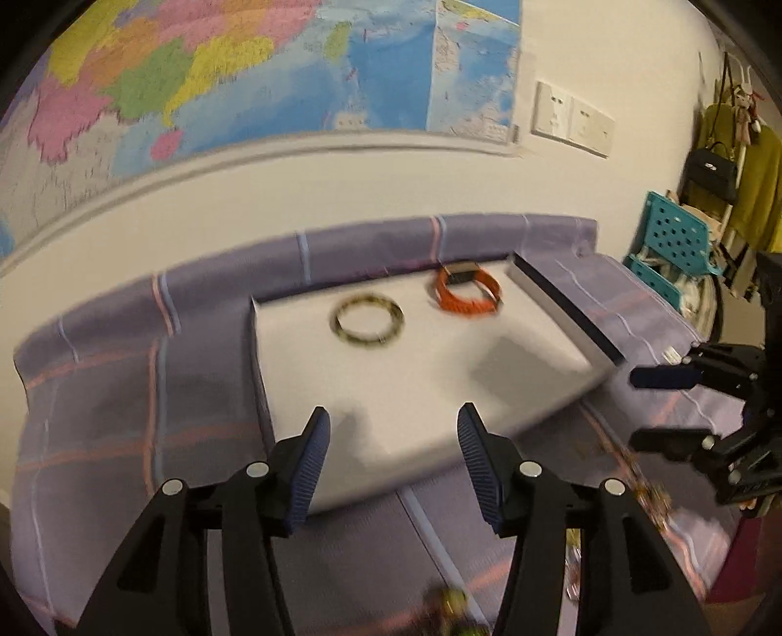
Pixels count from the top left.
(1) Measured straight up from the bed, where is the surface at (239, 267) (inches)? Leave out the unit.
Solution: 0.9
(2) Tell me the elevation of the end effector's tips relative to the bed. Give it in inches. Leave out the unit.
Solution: 2.6
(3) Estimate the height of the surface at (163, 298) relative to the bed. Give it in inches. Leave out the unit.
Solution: 0.7
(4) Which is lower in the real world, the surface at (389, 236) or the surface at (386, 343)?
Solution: surface at (386, 343)
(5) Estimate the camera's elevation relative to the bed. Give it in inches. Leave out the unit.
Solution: 7.3
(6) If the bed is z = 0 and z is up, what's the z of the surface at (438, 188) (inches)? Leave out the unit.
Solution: 2.9
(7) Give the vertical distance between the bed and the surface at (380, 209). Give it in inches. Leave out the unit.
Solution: 2.0
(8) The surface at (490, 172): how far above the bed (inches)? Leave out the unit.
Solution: 3.9
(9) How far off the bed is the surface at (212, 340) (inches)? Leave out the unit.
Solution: 0.0
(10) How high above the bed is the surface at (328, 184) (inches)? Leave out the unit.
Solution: 3.4
